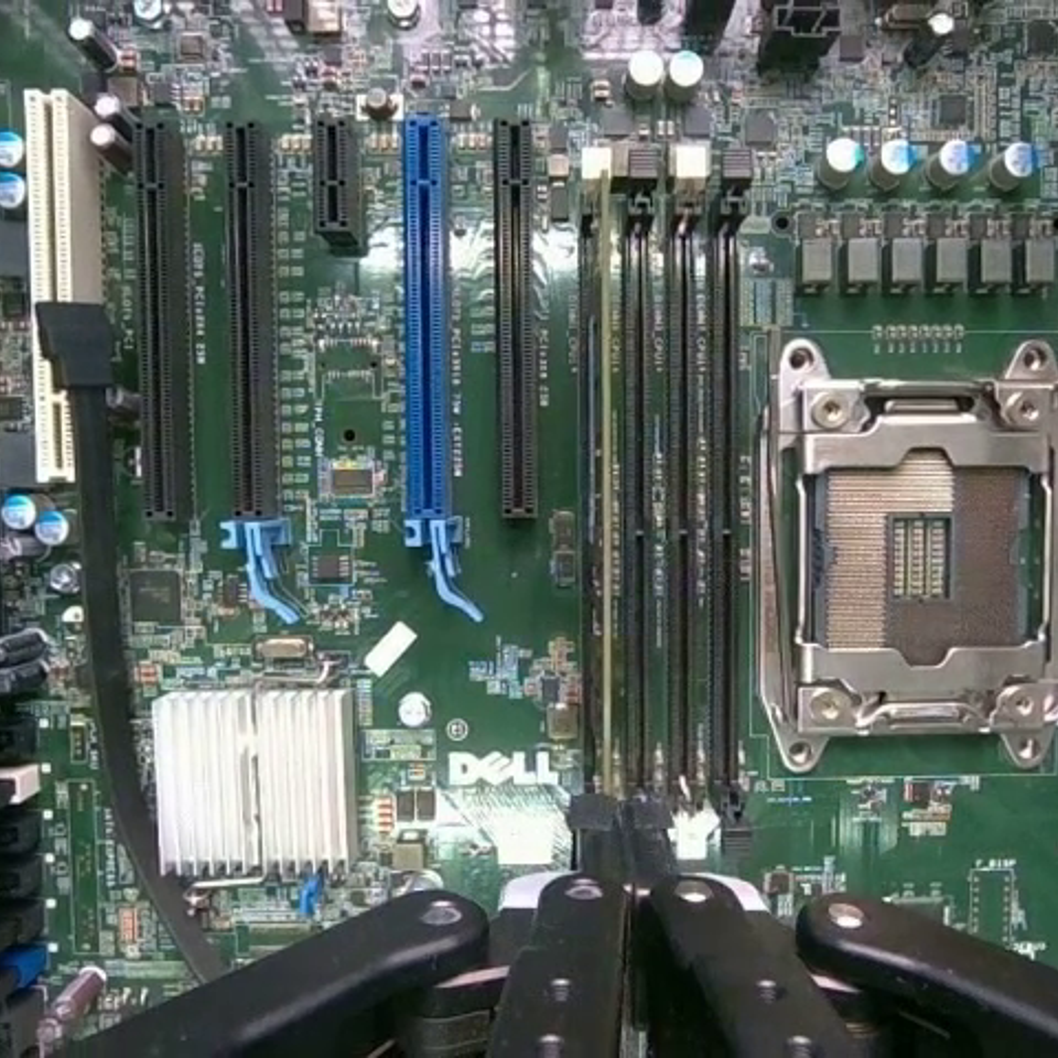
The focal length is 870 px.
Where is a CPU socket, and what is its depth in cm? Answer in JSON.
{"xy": [913, 534], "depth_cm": 20.6}
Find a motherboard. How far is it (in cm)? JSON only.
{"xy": [600, 419], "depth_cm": 20.4}
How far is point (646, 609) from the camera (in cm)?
20.6
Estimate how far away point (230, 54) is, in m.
0.201
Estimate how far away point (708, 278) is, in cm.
20.3
